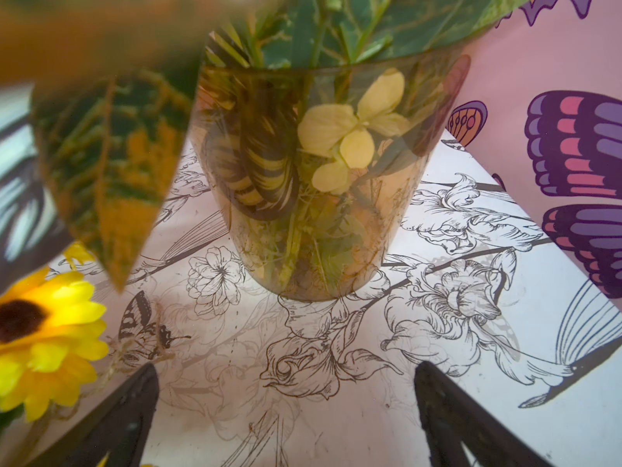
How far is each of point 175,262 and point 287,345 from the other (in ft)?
0.409

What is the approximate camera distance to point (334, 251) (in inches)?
6.37

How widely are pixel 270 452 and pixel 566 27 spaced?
0.391m

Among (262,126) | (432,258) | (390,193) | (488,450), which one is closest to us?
(488,450)

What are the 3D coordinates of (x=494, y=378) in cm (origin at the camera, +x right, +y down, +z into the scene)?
(11.6, 8.6, 18.1)

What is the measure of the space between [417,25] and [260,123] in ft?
0.182

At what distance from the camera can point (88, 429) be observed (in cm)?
6.1

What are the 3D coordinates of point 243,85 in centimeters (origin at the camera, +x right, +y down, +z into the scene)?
(-2.4, -4.8, 8.8)

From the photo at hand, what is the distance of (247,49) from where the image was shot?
80mm

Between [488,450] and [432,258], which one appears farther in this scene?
[432,258]

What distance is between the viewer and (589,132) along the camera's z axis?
0.247m

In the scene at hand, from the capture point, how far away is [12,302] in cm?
6.3

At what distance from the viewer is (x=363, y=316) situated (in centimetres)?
20.4

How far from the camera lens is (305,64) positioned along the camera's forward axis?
0.081m

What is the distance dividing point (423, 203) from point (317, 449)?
217 millimetres

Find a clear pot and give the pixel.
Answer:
(306, 202)

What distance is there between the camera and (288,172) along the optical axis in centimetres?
11.4

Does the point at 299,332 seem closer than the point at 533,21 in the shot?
Yes
